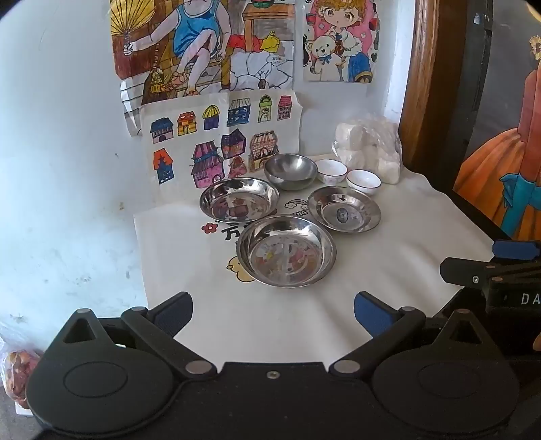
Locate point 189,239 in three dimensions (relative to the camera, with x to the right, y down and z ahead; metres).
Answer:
(-0.165, 0.010, 0.476)

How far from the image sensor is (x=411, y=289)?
391mm

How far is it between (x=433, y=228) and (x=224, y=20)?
2.093ft

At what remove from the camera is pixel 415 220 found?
52.7 cm

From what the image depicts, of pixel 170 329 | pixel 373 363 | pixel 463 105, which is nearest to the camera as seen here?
pixel 373 363

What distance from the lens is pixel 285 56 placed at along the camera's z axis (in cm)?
46.0

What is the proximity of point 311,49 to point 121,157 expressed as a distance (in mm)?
492

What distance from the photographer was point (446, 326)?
7.2cm

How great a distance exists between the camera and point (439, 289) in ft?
1.257

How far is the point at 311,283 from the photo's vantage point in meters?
0.375

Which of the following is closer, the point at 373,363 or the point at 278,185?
the point at 373,363

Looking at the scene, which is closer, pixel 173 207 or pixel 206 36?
pixel 206 36

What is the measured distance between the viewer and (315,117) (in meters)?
0.607

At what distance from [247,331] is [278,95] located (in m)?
0.496

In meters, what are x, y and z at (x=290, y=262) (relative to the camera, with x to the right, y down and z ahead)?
(0.031, 0.049, 0.430)

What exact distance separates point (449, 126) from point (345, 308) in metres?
0.784

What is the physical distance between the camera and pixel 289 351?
323 millimetres

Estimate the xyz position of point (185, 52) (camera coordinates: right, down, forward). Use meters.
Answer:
(-0.165, -0.345, 0.365)

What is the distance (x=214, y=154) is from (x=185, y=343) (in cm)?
40.6

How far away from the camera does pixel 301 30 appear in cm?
42.9

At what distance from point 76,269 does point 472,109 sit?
4.294 feet

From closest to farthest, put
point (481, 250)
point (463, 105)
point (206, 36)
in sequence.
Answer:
point (206, 36), point (481, 250), point (463, 105)

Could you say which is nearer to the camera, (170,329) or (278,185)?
(170,329)
